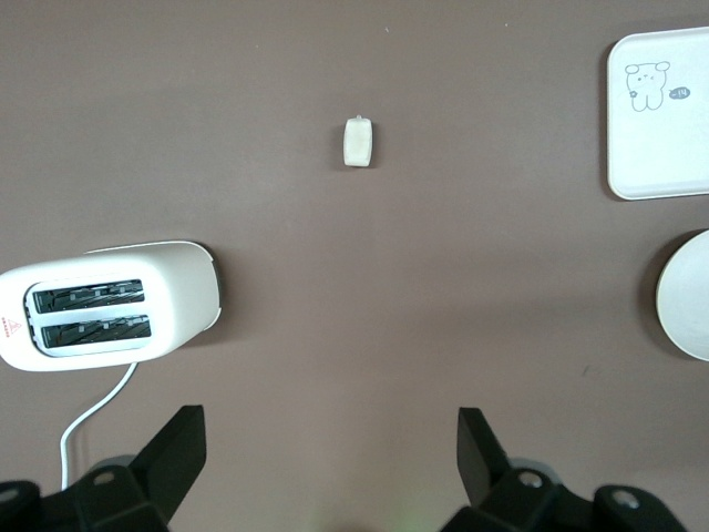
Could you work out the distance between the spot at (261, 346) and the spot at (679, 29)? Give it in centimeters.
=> Close to 73.6 centimeters.
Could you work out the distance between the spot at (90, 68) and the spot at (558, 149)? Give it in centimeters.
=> Close to 67.2 centimeters.
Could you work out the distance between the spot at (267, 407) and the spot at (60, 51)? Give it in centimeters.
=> Close to 59.0 centimeters.
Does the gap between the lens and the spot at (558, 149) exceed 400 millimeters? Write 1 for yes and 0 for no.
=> 1
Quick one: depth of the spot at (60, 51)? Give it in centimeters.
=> 59.6 centimeters from the camera.
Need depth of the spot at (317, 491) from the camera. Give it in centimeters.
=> Estimated at 67.8 centimeters.
